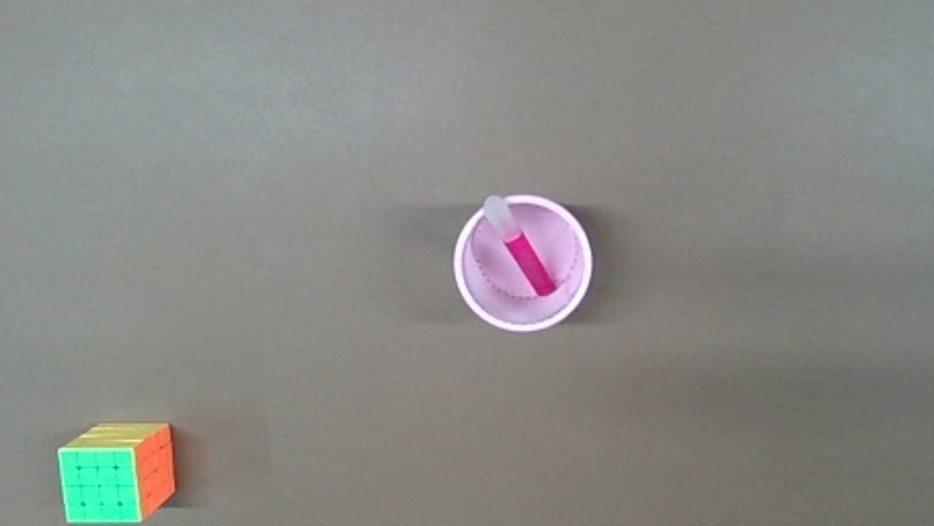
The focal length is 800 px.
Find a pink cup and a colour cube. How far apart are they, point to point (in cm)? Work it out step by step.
Pink cup: pixel (516, 301), depth: about 60.5 cm
Colour cube: pixel (115, 467), depth: about 59.4 cm
Offset in the image plane: about 32.6 cm
Depth offset = 60.5 - 59.4 = 1.1 cm
Total distance = sqrt(offset in the image plane^2 + depth offset^2) = sqrt(32.6^2 + 1.1^2) = 32.6 cm
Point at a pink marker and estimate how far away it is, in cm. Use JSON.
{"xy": [497, 214], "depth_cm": 51.1}
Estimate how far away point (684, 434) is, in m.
0.635
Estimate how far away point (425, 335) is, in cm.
63.2
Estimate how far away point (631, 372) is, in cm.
62.9
